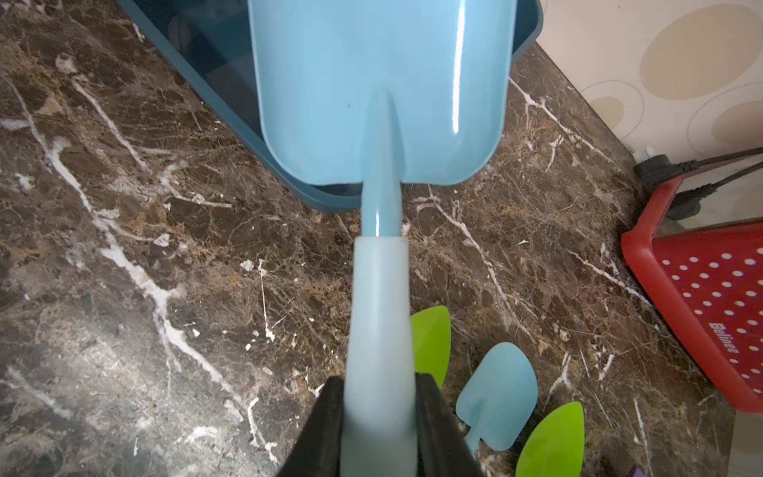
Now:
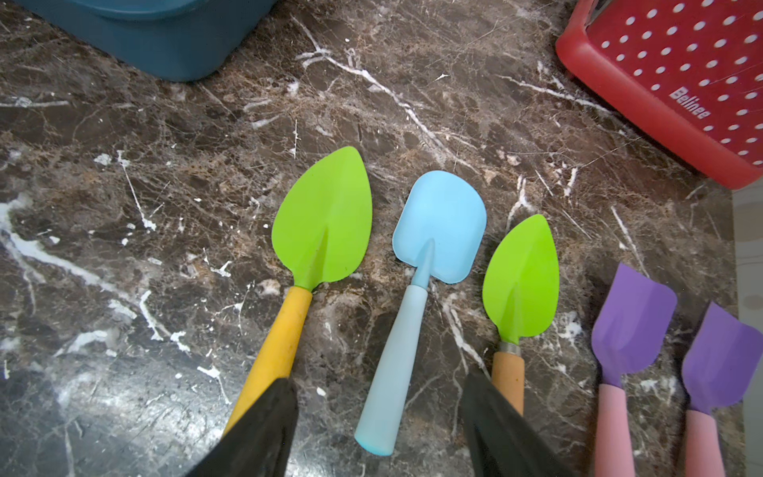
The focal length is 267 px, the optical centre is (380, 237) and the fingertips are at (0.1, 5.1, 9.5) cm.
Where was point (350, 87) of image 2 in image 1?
[449, 237]
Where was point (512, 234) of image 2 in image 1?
[552, 416]
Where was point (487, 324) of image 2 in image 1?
out of view
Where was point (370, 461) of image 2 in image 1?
out of view
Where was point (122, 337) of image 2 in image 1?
[228, 437]
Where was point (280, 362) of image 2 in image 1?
out of view
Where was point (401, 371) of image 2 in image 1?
out of view
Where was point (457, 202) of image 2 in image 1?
[517, 378]
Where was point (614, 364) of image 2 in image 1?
out of view
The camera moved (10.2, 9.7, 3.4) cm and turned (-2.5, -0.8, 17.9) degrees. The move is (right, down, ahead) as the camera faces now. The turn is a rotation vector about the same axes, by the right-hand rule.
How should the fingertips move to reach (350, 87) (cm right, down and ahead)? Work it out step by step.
Same point in image 1: (449, 237)
Lens distortion: small, but non-square pixels can throw off triangulation
Depth ≈ 25.3 cm
Right of the camera ≈ -2.8 cm
Down from the camera ≈ -13.2 cm
Offset = (right, down, depth) - fingertips = (-2.8, -13.2, 25.3) - (0.1, 5.1, 9.5) = (-2.9, -18.3, 15.8) cm
Would closing now pinch that exact spot? no
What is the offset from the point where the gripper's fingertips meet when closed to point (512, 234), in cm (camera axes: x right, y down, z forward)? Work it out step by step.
Same point in image 1: (552, 416)
Lens distortion: small, but non-square pixels can throw off triangulation
Depth ≈ 24.1 cm
Right of the camera = (x - centre x) * depth / focal length = (512 - 380) * 24.1 / 267 = 11.9 cm
Down from the camera = (y - centre y) * depth / focal length = (234 - 237) * 24.1 / 267 = -0.3 cm
Offset = (right, down, depth) - fingertips = (11.9, -0.3, 24.1) - (0.1, 5.1, 9.5) = (11.8, -5.4, 14.6) cm
Would closing now pinch that exact spot? no
